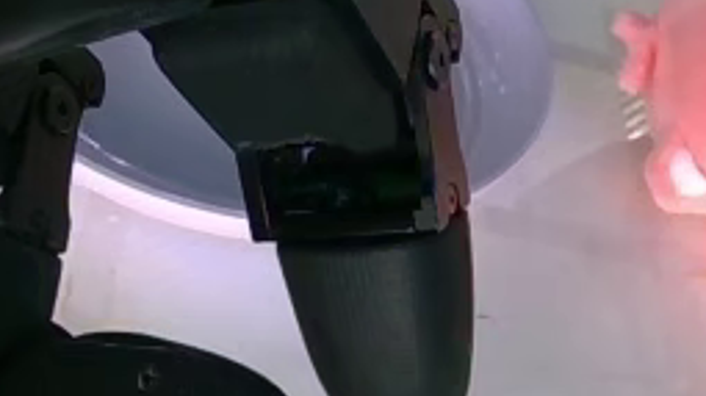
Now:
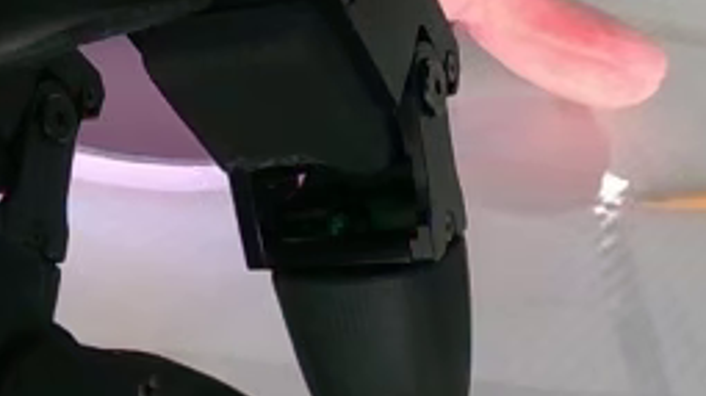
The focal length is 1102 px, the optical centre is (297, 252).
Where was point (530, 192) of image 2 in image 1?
[603, 259]
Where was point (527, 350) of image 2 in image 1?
out of view
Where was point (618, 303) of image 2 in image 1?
[684, 381]
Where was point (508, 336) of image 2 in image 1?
out of view
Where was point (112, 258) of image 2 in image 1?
[197, 303]
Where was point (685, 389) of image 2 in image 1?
out of view
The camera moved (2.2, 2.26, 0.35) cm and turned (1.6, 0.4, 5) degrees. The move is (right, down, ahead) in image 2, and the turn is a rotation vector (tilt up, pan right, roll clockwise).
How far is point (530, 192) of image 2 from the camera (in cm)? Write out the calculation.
In image 1: (603, 259)
Lens distortion: small
Without the rotation = (603, 259) rotated by (-1.6, -0.4, -5) degrees = (596, 263)
Disparity in y = 263 - 192 = 71 px
Pixels from centre = 263 - 252 = 11 px
Depth = (focal length * move down - pixels from centre * move ahead) / disparity = (1102 * 2.26 - 11 * 0.35) / 71 = (2490.52 - 3.85) / 71 = 2486.67 / 71 = 35.0 cm
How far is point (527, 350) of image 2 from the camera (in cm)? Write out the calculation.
In image 1: out of view, so can't triangulate
Estimated depth: about 30.0 cm
